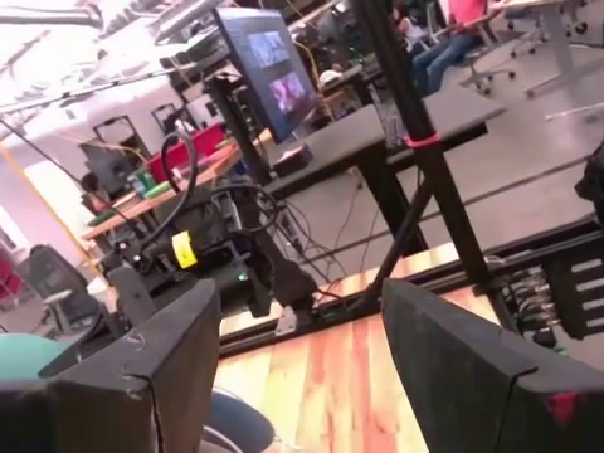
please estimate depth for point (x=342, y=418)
26.7in
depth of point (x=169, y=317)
3.1in
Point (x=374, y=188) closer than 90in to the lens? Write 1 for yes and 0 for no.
1
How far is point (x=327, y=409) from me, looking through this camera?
27.9in
